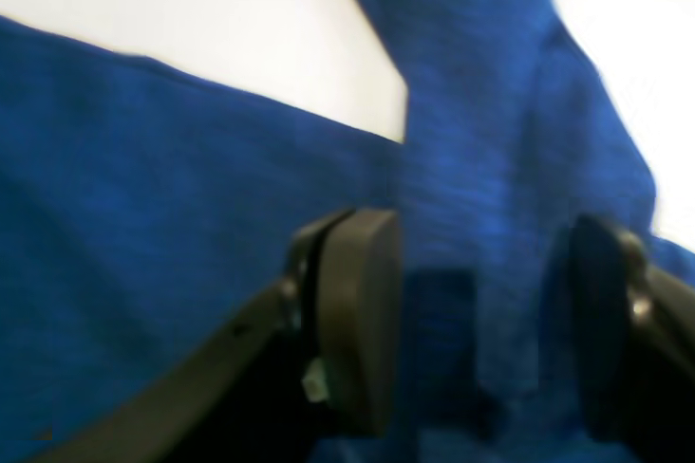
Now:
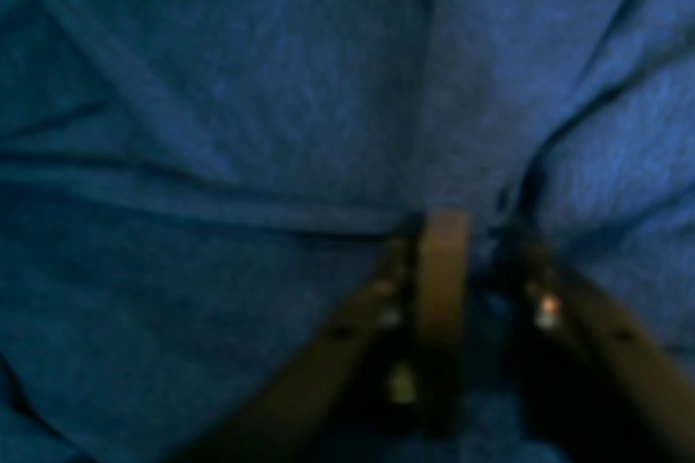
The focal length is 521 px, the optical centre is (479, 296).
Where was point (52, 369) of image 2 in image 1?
out of view
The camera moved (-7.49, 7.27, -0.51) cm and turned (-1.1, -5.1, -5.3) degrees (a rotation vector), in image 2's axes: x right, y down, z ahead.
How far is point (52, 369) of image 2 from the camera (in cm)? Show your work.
In image 1: out of view, so can't triangulate
Depth ≈ 16.3 cm
